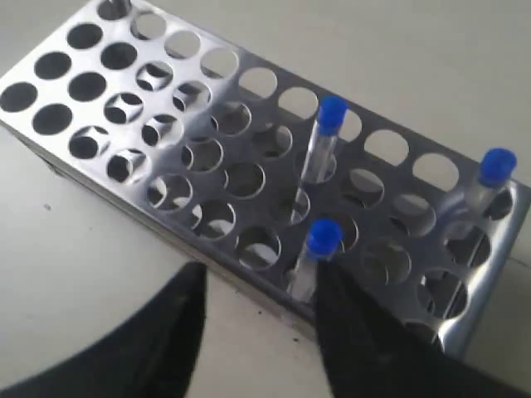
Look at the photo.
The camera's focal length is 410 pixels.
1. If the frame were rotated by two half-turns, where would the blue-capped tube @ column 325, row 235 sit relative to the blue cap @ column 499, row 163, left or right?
left
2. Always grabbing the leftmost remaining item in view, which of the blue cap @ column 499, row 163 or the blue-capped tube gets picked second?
the blue cap
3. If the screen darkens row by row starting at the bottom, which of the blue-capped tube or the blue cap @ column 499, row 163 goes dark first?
the blue-capped tube
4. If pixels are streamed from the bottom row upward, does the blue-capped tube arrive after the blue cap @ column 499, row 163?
no
